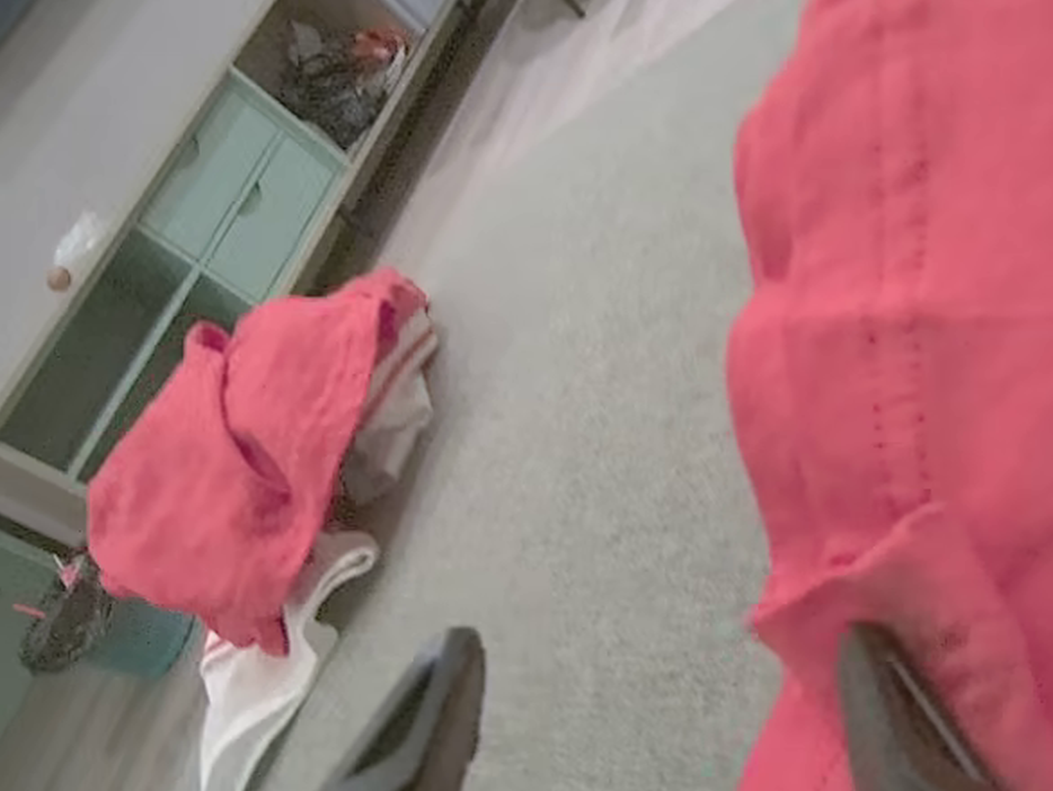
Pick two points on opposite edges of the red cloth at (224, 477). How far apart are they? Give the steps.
Actual size: about 12.4 cm
Endpoints: (171, 608), (298, 297)
Size in the image = sqrt((298 - 171)^2 + (608 - 297)^2) = 336 px
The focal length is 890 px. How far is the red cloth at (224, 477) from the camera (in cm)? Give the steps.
Depth = focal length * actual size / size in the image = 890 * 12.4 / 336 = 32.8 cm
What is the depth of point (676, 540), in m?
0.197
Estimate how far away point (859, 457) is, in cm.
10.6
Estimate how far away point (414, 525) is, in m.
0.304
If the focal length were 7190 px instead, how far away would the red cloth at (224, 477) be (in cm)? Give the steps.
Depth = focal length * actual size / size in the image = 7190 * 12.4 / 336 = 265.3 cm
